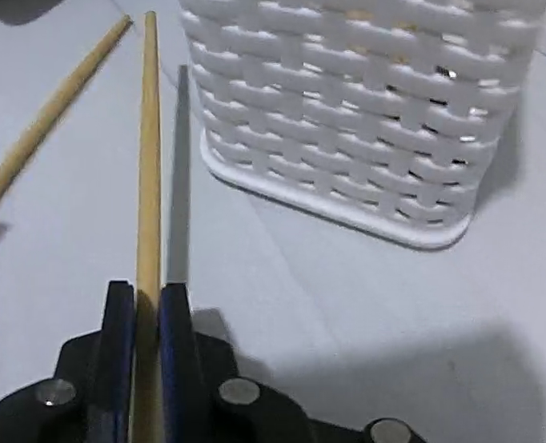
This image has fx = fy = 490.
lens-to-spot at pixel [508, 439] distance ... 4.9 inches.
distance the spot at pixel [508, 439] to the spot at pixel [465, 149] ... 3.4 inches.
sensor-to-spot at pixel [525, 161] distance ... 7.1 inches.
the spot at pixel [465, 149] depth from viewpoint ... 4.7 inches.
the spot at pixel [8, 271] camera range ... 6.1 inches.
